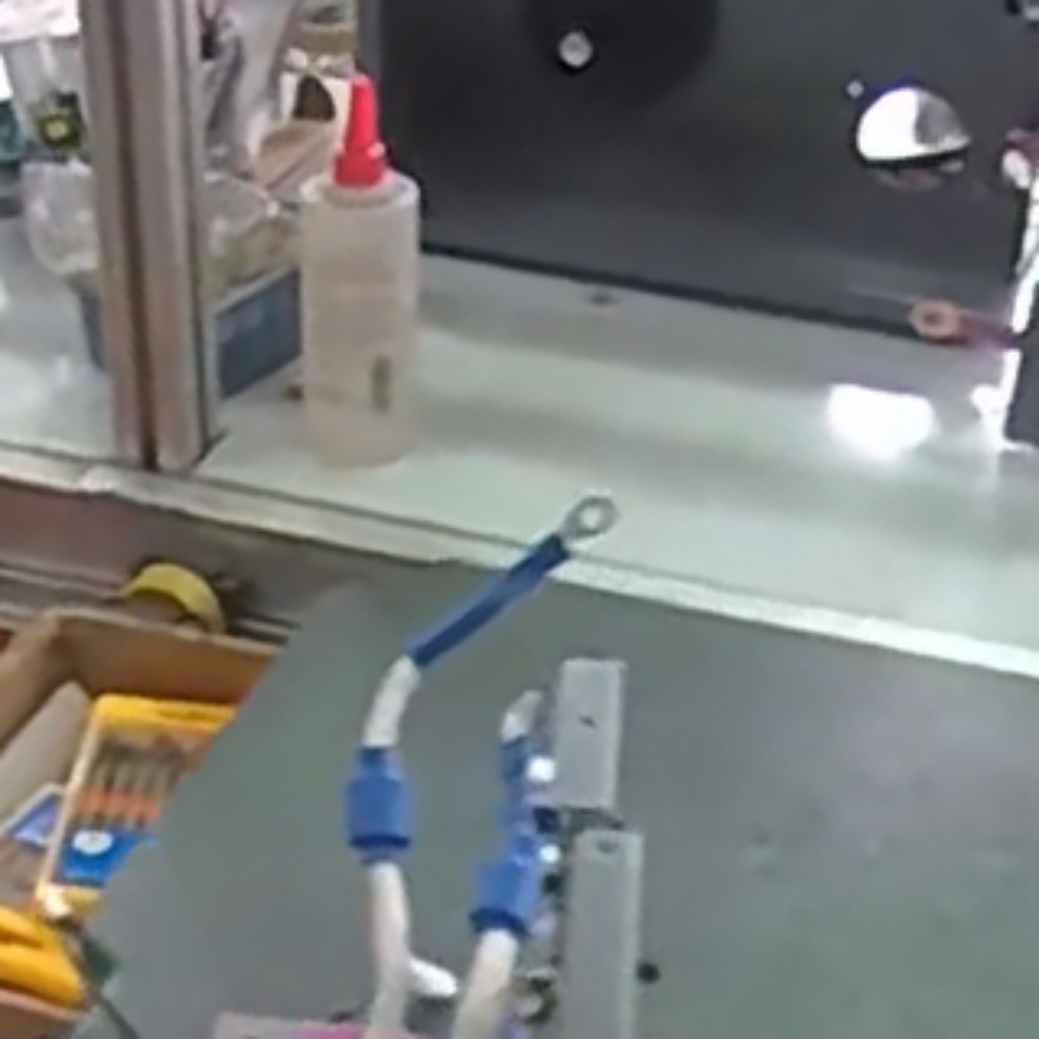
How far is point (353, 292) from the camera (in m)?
0.917
